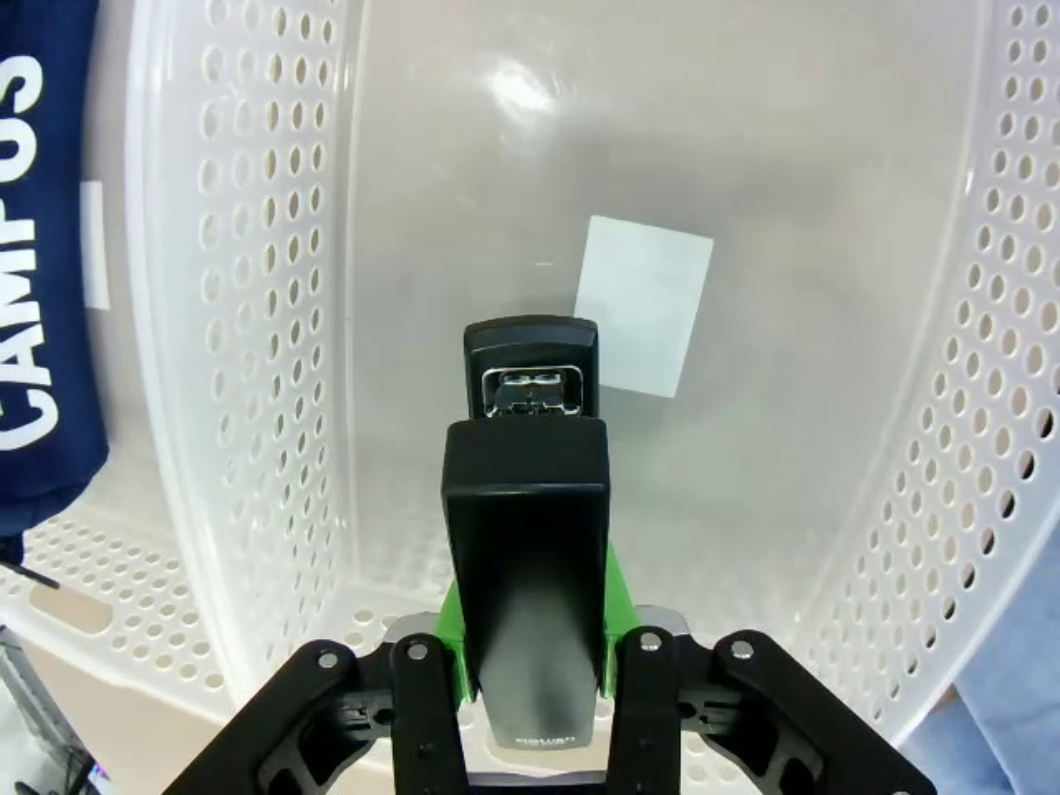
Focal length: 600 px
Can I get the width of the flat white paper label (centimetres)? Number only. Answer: 3.5
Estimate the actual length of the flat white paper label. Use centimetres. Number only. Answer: 4.9
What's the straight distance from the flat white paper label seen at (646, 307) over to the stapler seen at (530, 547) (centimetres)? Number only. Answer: 9.7
